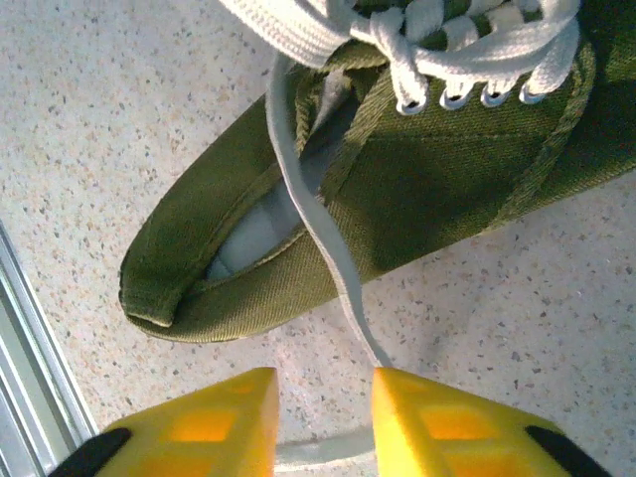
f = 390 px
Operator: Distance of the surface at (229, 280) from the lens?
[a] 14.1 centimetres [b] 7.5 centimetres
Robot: a
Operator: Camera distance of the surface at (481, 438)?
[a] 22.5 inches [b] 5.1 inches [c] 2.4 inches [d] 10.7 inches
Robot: c
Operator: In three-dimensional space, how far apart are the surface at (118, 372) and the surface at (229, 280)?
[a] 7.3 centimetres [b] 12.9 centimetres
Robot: b
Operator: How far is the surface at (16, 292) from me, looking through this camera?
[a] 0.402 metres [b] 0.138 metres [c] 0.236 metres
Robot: c
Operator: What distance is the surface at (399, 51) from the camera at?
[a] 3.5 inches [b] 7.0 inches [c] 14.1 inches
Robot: a
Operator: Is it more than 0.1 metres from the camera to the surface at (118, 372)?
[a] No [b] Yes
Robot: b
